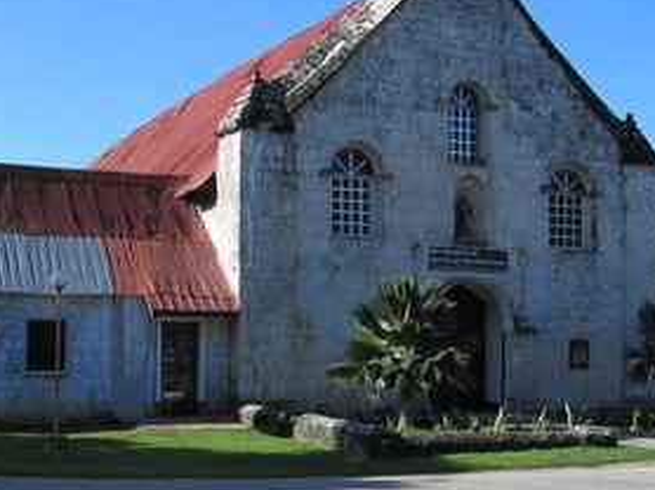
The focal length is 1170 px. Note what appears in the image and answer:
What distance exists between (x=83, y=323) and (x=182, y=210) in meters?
4.50

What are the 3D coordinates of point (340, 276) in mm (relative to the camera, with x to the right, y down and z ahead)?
(302, 745, 27329)

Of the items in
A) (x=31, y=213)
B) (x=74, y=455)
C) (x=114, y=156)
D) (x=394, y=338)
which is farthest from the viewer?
(x=114, y=156)

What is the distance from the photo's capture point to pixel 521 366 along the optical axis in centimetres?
2890

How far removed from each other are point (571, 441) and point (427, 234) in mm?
7965

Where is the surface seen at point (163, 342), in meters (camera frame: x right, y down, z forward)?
(-3.70, 2.21, 26.30)

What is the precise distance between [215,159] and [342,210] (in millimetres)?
3776

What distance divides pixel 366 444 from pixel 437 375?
324 cm

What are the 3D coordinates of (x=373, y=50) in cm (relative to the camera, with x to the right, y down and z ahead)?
(108, -458, 2804)

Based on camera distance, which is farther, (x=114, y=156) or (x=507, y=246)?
(x=114, y=156)

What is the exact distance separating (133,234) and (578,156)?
11504 millimetres

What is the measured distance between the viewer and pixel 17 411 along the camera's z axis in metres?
24.7

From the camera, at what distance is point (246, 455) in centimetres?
1900

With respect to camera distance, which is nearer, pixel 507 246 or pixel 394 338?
pixel 394 338

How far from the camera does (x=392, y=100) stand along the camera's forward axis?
92.3 ft

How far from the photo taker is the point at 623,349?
30199mm

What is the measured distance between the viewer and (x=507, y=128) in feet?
96.5

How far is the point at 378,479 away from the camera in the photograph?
17034mm

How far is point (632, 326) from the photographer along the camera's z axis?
99.6 feet

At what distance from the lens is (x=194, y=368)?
87.0 feet

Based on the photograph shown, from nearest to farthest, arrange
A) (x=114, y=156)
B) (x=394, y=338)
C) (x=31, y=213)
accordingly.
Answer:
(x=394, y=338) → (x=31, y=213) → (x=114, y=156)

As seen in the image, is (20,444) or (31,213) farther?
(31,213)

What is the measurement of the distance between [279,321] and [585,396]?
8570 mm
